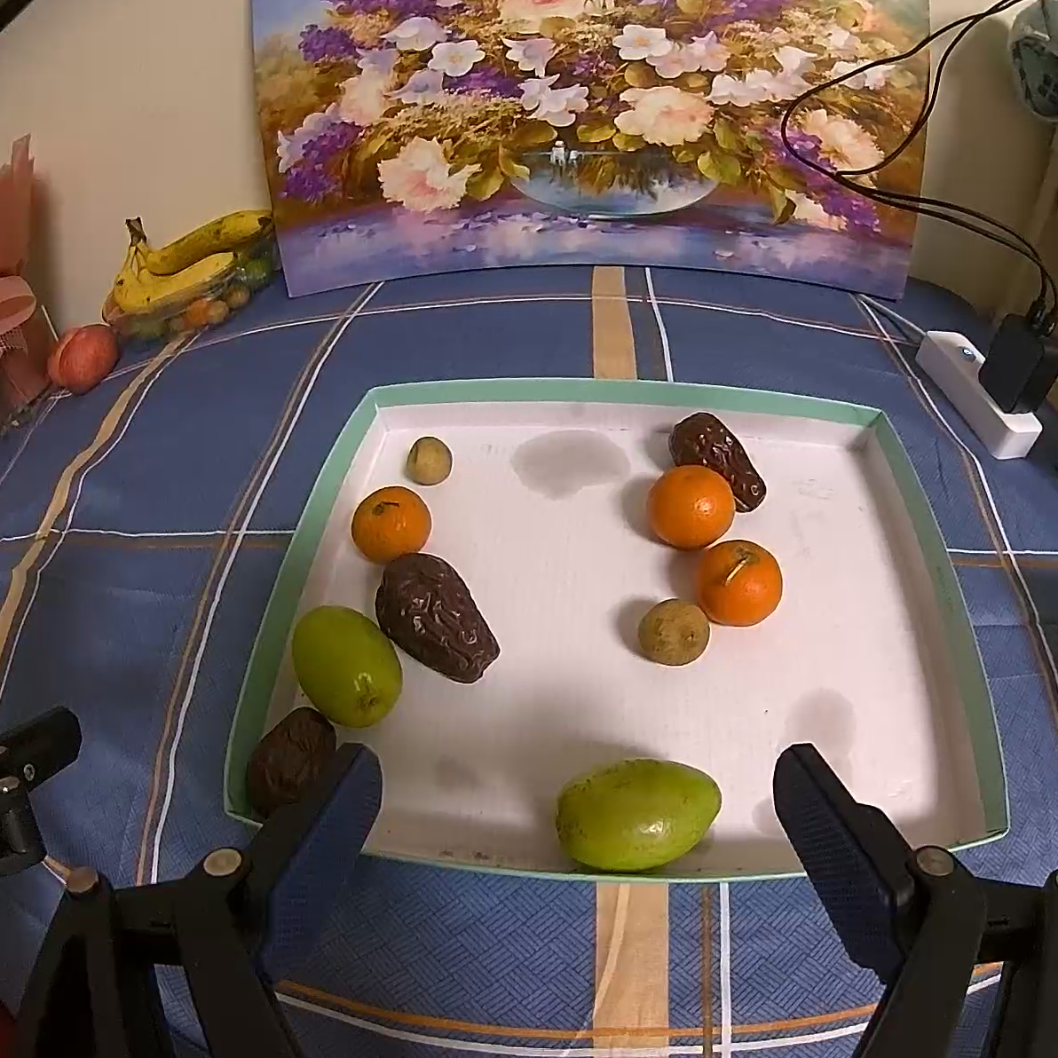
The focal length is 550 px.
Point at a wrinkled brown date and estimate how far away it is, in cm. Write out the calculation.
Position in the image: (425, 606)
Edges: (385, 567), (486, 668)
Size in pixels = sqrt((486 - 385)**2 + (668 - 567)**2) = 143 px
Actual size ~ 5.5 cm
Depth = focal length * actual size / size in pixels = 550 * 5.5 / 143 = 21.2 cm
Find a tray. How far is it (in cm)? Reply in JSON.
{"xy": [864, 667], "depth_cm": 20.8}
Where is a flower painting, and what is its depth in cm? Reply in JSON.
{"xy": [400, 158], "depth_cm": 32.2}
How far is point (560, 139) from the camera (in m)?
0.316
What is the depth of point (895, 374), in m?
0.323
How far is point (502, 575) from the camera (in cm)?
23.5
